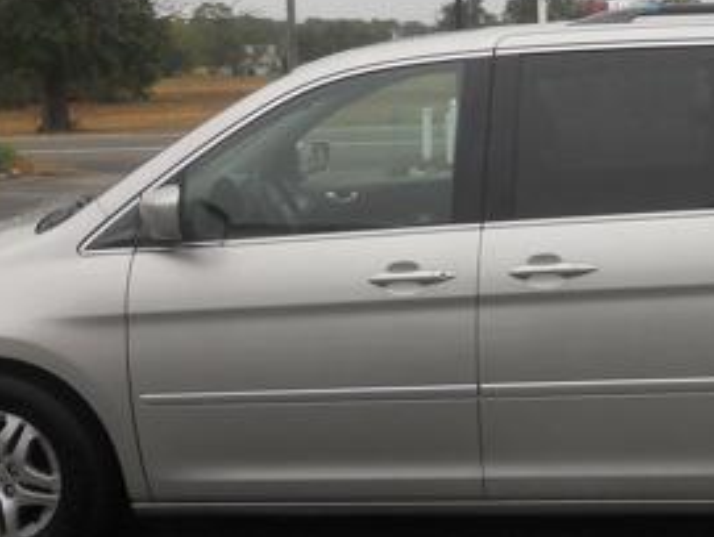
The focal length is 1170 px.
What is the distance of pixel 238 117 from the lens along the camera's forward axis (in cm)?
379

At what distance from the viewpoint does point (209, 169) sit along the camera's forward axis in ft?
12.4

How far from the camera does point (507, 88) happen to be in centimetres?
362

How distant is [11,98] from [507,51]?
54421 millimetres

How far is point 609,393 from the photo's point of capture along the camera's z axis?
3.47 meters

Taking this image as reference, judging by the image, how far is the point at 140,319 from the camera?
12.1ft

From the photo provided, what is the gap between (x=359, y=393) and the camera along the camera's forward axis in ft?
11.8

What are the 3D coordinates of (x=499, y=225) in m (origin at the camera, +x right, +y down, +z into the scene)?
(0.43, -0.13, 3.51)

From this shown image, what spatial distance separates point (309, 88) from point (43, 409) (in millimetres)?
1307

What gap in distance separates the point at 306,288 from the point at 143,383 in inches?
23.6

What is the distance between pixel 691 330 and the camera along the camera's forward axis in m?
3.39

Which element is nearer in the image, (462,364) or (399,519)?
(462,364)

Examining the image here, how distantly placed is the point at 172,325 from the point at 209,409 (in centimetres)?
29

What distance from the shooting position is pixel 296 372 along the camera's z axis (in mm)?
3617

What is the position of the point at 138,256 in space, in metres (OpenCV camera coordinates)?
(-0.67, -0.04, 3.74)

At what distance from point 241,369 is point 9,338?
73 cm

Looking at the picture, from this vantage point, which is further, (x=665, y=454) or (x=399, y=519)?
(x=399, y=519)

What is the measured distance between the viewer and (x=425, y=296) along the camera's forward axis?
3507 mm

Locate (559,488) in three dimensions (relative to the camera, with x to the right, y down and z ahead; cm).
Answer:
(62, 67, 359)

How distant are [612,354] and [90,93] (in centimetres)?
4397
